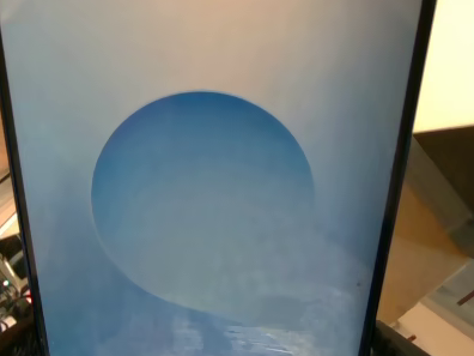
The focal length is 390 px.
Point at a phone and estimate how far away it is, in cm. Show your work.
Position in the image: (210, 101)
Opposite edges: (17, 201), (396, 201)
Size in pixels = 396 - 17 = 379 px
Real size ≈ 7.2 cm
Depth = focal length · real size / size in pixels = 390 · 7.2 / 379 = 7.4 cm
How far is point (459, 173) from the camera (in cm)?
92.4
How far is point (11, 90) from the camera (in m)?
0.067
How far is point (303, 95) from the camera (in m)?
0.068
